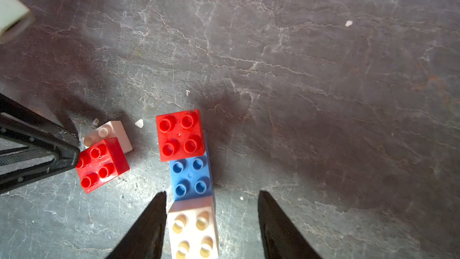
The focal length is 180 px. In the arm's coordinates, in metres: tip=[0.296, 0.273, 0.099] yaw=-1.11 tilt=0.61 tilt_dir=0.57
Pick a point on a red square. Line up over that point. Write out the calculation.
Red square: pixel (180, 135)
Going straight down, the gripper lands at: (217, 170)
Offset right in the picture ~ -0.025 m
Offset up in the picture ~ 0.033 m
Picture right, in the arm's axes = (cos(yaw), sin(yaw)) = (cos(-1.11), sin(-1.11)) = (0.445, -0.896)
Picture up, in the arm's axes = (-sin(yaw), cos(yaw)) = (0.896, 0.445)
Move = offset right * picture right + offset up * picture up = -0.025 * (0.445, -0.896) + 0.033 * (0.896, 0.445) = (0.018, 0.037) m
Target = tip + move = (0.296, 0.273) + (0.018, 0.037) = (0.314, 0.310) m
Length of the move = sqrt(0.018**2 + 0.037**2) = 0.041 m
Lined up before the move (within 0.02 m)? 0.041 >= 0.02, so no
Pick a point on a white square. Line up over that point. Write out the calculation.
White square: pixel (194, 231)
Going straight down, the gripper lands at: (217, 170)
Offset right in the picture ~ -0.014 m
Offset up in the picture ~ -0.026 m
Picture right, in the arm's axes = (cos(yaw), sin(yaw)) = (cos(-1.11), sin(-1.11)) = (0.445, -0.896)
Picture up, in the arm's axes = (-sin(yaw), cos(yaw)) = (0.896, 0.445)
Move = offset right * picture right + offset up * picture up = -0.014 * (0.445, -0.896) + (-0.026) * (0.896, 0.445) = (-0.030, 0.001) m
Target = tip + move = (0.296, 0.273) + (-0.030, 0.001) = (0.266, 0.274) m
Length of the move = sqrt((-0.030)**2 + 0.001**2) = 0.030 m
Lined up before the move (within 0.02 m)? 0.030 >= 0.02, so no
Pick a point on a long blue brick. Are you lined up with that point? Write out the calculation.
Long blue brick: pixel (191, 176)
Going straight down, the gripper lands at: (217, 170)
Offset right in the picture ~ -0.020 m
Offset up in the picture ~ 0.003 m
Picture right, in the arm's axes = (cos(yaw), sin(yaw)) = (cos(-1.11), sin(-1.11)) = (0.445, -0.896)
Picture up, in the arm's axes = (-sin(yaw), cos(yaw)) = (0.896, 0.445)
Move = offset right * picture right + offset up * picture up = -0.020 * (0.445, -0.896) + 0.003 * (0.896, 0.445) = (-0.006, 0.019) m
Target = tip + move = (0.296, 0.273) + (-0.006, 0.019) = (0.290, 0.292) m
Length of the move = sqrt((-0.006)**2 + 0.019**2) = 0.01992 m
Lined up (within 0.02 m)? 0.01992 < 0.02, so yes
